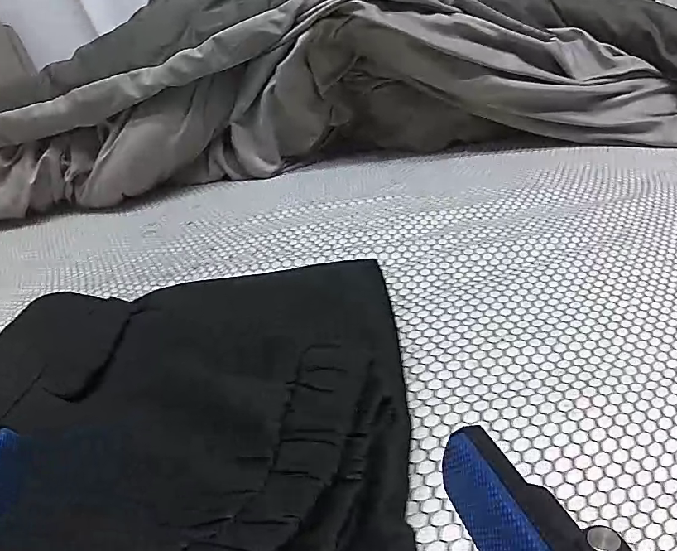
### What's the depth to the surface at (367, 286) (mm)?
About 376 millimeters

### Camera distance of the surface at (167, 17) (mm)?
About 630 millimeters

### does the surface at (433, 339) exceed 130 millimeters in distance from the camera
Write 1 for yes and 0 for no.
1

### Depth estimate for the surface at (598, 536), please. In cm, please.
About 7.2 centimeters

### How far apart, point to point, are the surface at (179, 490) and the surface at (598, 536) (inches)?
About 7.0 inches

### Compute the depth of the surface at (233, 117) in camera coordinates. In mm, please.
About 677 millimeters

